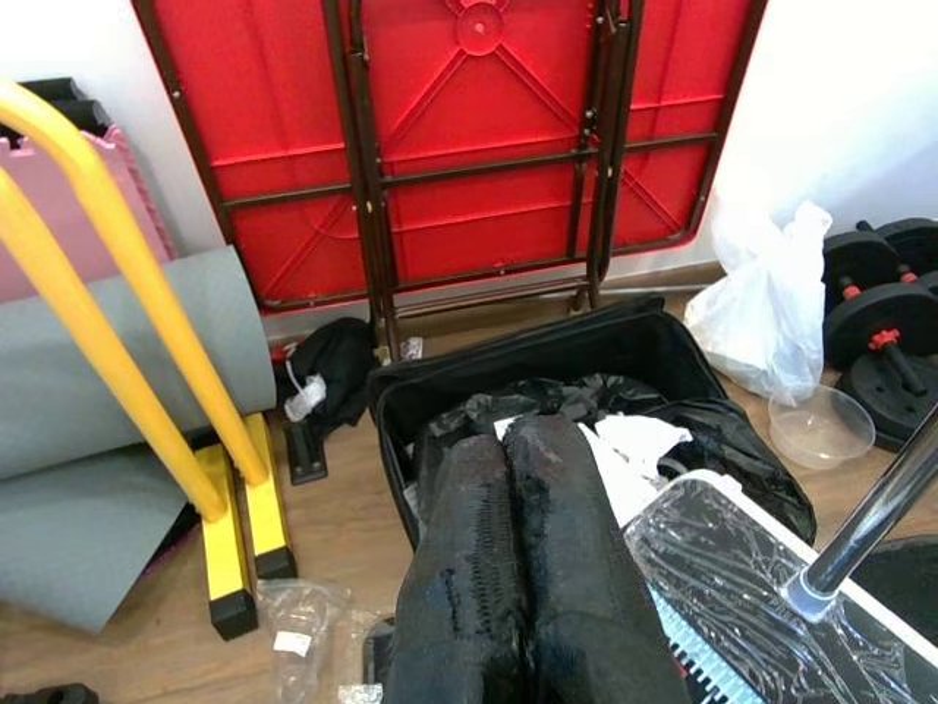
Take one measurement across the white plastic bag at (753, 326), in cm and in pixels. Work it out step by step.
Real size ~ 34.3 cm
Opposite edges: (750, 391), (761, 212)
Size in the image = sqrt((761 - 750)**2 + (391 - 212)**2) = 179 px
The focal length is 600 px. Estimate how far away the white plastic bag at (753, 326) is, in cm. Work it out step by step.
Distance from the camera = focal length * real size / size in the image = 600 * 34.3 / 179 = 115.0 cm
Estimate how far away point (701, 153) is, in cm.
105.9
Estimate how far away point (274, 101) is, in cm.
82.4
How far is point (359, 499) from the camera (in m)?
1.049
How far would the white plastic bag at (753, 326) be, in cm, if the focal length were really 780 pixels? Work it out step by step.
Distance from the camera = focal length * real size / size in the image = 780 * 34.3 / 179 = 149.5 cm
